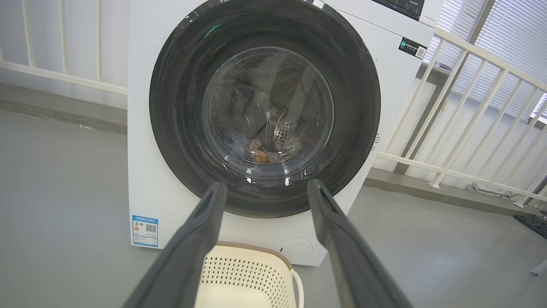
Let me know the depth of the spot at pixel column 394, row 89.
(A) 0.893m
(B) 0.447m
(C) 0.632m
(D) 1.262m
(B) 0.447m

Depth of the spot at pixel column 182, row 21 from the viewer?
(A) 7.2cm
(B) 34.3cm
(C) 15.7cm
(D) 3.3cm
(B) 34.3cm

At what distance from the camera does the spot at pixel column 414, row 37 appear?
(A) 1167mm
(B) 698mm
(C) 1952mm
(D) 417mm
(D) 417mm

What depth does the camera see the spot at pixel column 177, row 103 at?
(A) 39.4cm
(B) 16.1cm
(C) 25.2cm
(A) 39.4cm

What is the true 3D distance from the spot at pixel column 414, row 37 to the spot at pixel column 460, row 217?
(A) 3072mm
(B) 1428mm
(B) 1428mm

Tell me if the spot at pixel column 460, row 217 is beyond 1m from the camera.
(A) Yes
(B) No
(A) Yes

